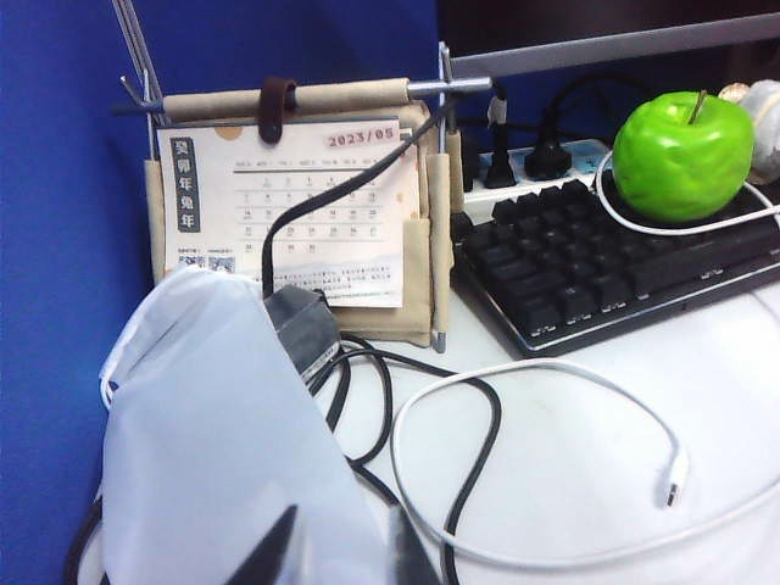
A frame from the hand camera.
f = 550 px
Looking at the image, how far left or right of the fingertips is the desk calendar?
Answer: Left: 0.102 metres.
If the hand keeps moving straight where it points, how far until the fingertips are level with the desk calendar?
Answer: 0.276 metres.
